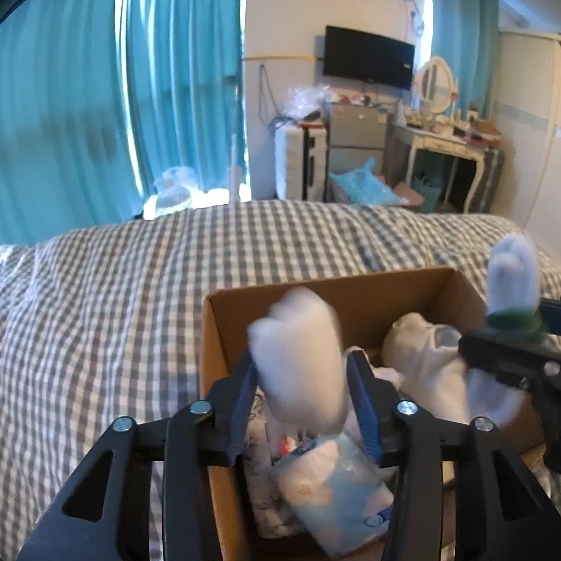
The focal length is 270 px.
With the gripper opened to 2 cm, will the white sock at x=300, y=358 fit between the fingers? No
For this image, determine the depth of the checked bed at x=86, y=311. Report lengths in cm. 26.5 cm
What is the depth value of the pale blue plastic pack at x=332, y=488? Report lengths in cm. 11.2 cm
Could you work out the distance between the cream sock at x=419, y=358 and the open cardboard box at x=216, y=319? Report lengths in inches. 6.3 in
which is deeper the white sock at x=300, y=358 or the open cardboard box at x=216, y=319 The open cardboard box
